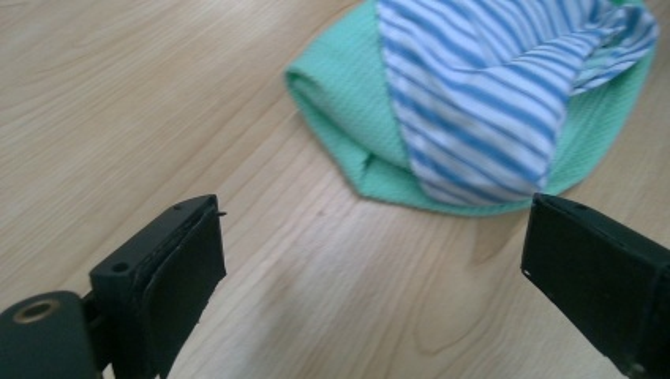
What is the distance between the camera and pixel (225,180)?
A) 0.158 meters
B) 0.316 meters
A) 0.158 meters
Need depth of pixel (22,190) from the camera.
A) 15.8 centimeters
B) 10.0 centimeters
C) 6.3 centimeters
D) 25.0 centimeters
A) 15.8 centimeters
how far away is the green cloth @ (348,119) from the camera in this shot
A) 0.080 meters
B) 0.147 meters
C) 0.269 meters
B) 0.147 meters
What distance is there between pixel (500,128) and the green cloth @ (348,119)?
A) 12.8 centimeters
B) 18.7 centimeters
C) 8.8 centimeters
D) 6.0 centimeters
D) 6.0 centimeters
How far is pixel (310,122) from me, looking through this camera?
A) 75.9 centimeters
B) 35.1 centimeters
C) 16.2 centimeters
C) 16.2 centimeters
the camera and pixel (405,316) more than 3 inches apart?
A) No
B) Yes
B) Yes
